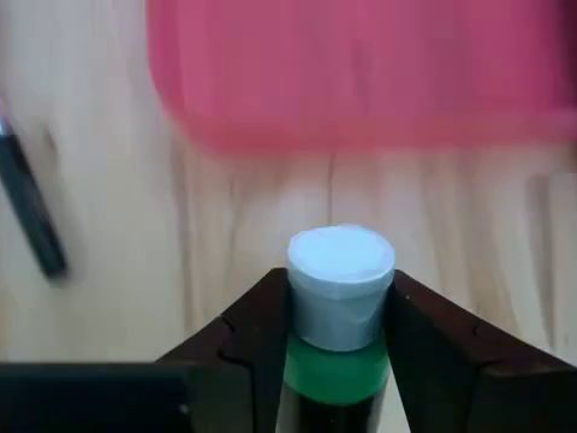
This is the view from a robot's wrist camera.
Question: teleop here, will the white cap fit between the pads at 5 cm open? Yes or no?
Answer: Yes.

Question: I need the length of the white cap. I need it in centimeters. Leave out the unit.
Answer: 3.1

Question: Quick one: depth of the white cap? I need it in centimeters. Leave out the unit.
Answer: 9.3

